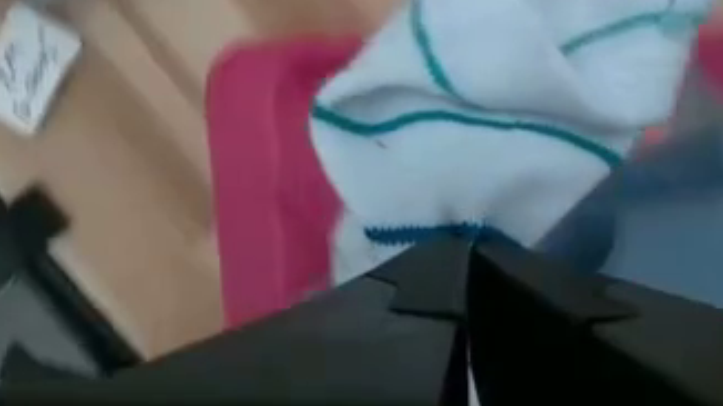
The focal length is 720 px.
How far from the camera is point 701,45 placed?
0.972 ft

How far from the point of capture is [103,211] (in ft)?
1.105

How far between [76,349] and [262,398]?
34.0 centimetres

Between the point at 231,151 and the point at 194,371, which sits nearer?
the point at 194,371

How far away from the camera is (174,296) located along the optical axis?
13.52 inches

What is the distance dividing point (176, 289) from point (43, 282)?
0.206 feet

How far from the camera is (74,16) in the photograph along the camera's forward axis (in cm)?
31.7

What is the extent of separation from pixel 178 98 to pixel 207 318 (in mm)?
103

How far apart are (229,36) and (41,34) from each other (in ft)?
0.273

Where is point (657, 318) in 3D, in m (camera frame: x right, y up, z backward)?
(0.029, -0.011, -0.070)

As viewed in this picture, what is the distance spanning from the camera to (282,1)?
307mm

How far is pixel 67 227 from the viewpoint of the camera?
0.339 metres

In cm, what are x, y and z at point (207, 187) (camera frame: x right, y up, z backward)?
(-6.9, 0.7, -32.9)

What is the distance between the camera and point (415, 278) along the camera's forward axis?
0.089 metres

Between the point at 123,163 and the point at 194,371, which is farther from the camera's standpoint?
the point at 123,163

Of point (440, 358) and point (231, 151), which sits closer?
point (440, 358)

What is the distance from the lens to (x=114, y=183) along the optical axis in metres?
0.333

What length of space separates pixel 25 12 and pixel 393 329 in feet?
1.007

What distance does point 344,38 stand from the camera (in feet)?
0.995

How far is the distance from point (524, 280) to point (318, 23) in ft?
0.796

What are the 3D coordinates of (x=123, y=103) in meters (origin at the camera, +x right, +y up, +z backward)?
(-0.106, 0.045, -0.324)
